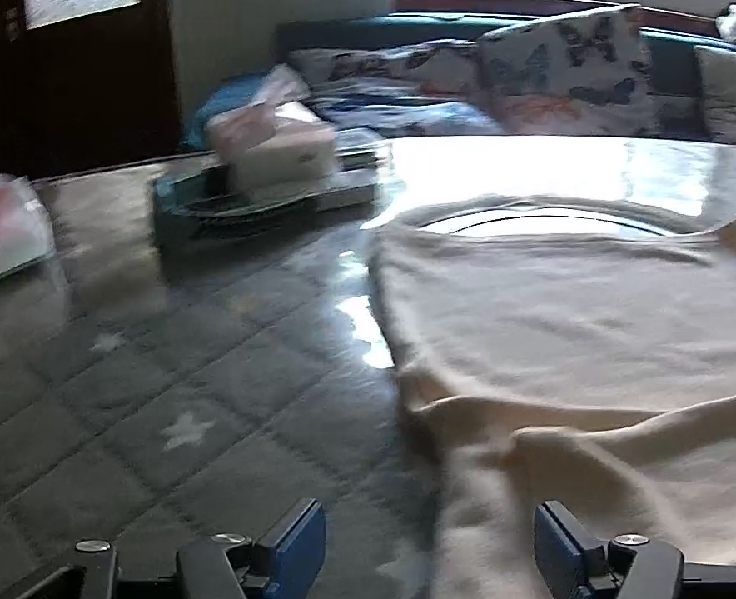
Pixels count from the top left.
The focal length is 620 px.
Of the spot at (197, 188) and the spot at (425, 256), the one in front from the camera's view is the spot at (425, 256).
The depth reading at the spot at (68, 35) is 2086mm.
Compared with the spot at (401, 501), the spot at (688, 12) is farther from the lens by 2418mm.
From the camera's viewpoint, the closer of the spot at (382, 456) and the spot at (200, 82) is the spot at (382, 456).
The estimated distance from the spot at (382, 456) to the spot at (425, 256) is 177mm.
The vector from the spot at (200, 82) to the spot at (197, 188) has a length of 1799mm.
